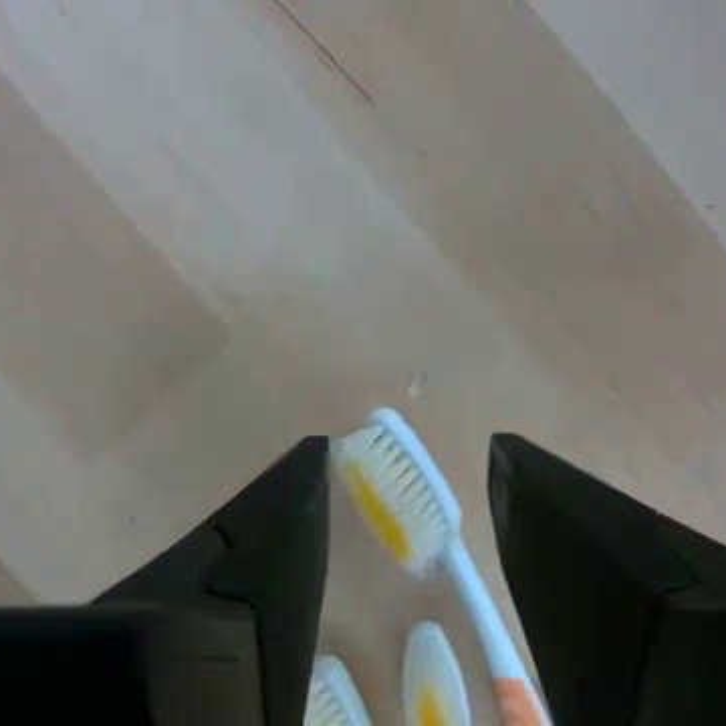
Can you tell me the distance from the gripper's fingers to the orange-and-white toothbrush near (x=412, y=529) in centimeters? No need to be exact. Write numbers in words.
Three centimetres
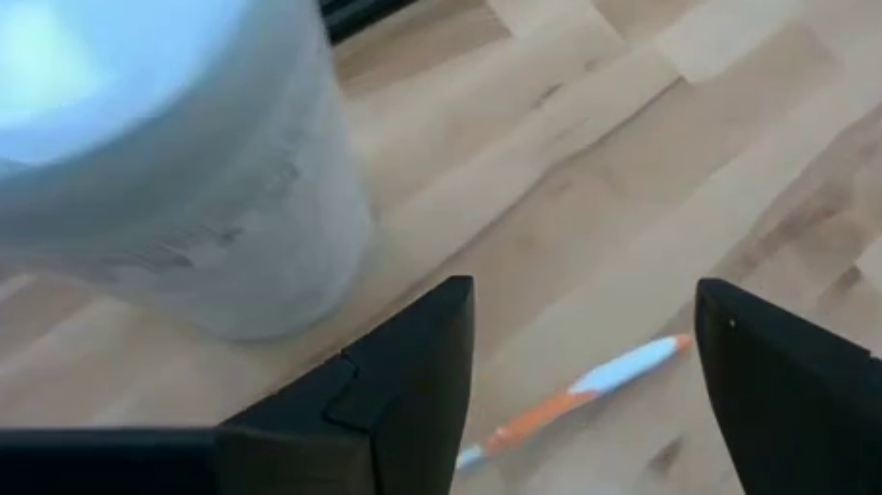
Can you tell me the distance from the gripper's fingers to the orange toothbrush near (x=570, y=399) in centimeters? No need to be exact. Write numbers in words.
Twenty centimetres
